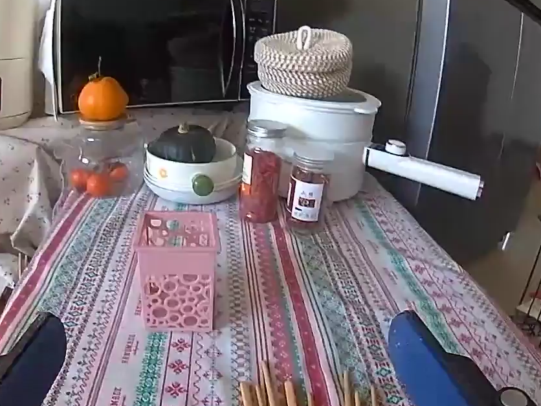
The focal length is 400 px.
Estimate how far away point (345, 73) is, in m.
0.624
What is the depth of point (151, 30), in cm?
71.3
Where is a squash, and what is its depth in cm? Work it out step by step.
Location: (184, 144)
Edges: (155, 139), (215, 146)
Span in pixels = sqrt((215 - 155)^2 + (146 - 139)^2) = 60 px
Actual span ≈ 10.3 cm
Distance from the camera = focal length * actual span / span in pixels = 400 * 10.3 / 60 = 68.7 cm
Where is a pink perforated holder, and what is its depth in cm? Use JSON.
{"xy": [177, 296], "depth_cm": 37.8}
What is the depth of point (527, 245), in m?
1.271
